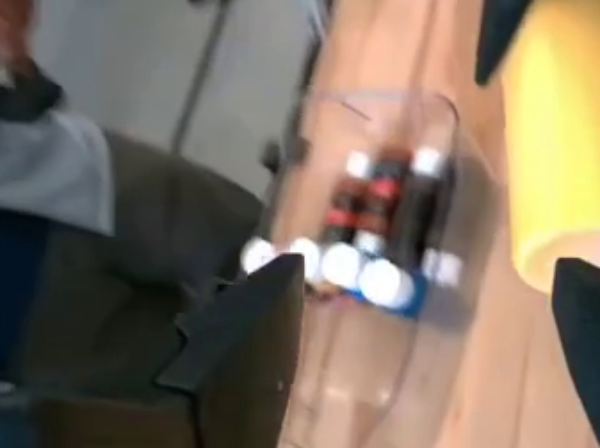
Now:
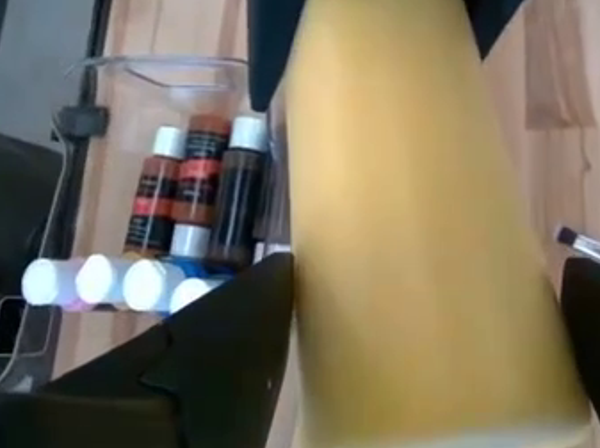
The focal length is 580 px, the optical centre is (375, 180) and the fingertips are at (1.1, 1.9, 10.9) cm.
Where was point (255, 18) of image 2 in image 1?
[491, 22]
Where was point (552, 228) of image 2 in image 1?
out of view
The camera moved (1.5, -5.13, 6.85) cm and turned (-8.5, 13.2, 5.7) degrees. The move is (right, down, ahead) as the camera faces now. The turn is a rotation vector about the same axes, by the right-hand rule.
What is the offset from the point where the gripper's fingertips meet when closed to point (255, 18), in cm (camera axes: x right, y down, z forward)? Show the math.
Match in image 1: (491, 22)
Lens distortion: small
Without the rotation = (491, 22) rotated by (8.5, -13.2, -5.7) degrees = (337, -76)
Parallax in y = -76 - 18 = -94 px
Pixels from centre = -76 - 180 = -256 px
Depth = (focal length * move down - pixels from centre * move ahead) / parallax = (580 * (-5.13) - (-256) * 6.85) / (-94) = (-2975.4 - (-1753.6)) / (-94) = -1221.8 / (-94) = 13.0 cm
Right of the camera = (x - centre x) * depth / focal length = (255 - 375) * 13.0 / 580 = -2.7 cm
Down from the camera = (y - centre y) * depth / focal length = (18 - 180) * 13.0 / 580 = -3.6 cm
From the fingertips = (right, down, depth) - fingertips = (-2.7, -3.6, 13.0) - (1.1, 1.9, 10.9) = (-3.8, -5.5, 2.1) cm
Between the fingers? no
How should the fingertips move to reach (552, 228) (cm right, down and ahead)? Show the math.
Match in image 1: out of view, so can't triangulate
Depth by eye ~ 33.4 cm
Right of the camera = (x - centre x) * depth / focal length = (552 - 375) * 33.4 / 580 = 10.2 cm
Down from the camera = (y - centre y) * depth / focal length = (228 - 180) * 33.4 / 580 = 2.8 cm
From the fingertips = (right, down, depth) - fingertips = (10.2, 2.8, 33.4) - (1.1, 1.9, 10.9) = (9.1, 0.9, 22.5) cm
Between the fingers? no
